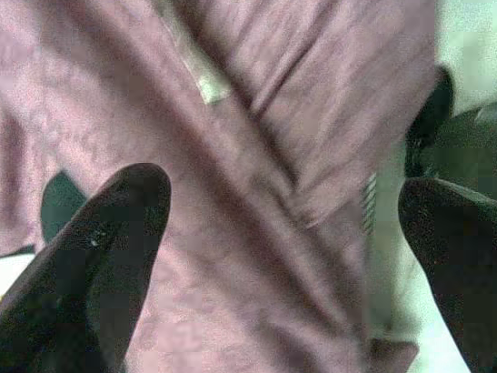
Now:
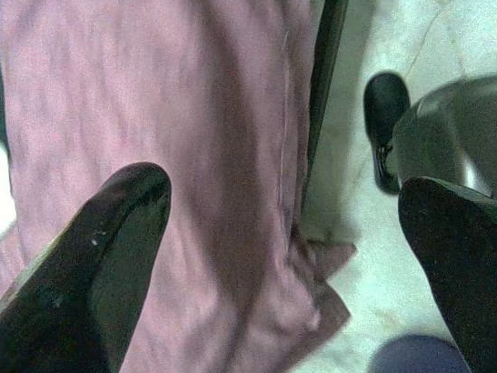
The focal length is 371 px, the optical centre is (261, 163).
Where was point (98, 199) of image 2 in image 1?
on the gripper
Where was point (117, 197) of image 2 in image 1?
on the gripper
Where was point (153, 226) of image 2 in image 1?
on the gripper
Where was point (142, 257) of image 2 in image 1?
on the gripper
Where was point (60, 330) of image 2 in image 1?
on the gripper
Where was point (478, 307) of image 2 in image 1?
on the gripper
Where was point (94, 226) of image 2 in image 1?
on the gripper
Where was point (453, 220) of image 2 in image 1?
on the gripper
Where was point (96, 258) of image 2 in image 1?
on the gripper
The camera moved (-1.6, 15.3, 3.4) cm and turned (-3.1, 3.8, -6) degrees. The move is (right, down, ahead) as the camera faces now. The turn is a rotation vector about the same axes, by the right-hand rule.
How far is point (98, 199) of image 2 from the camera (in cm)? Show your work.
Match in image 1: it moves with the camera, so can't triangulate
Depth ~ 7.8 cm
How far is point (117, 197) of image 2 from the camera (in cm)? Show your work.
Match in image 1: it moves with the camera, so can't triangulate
Depth ~ 7.6 cm
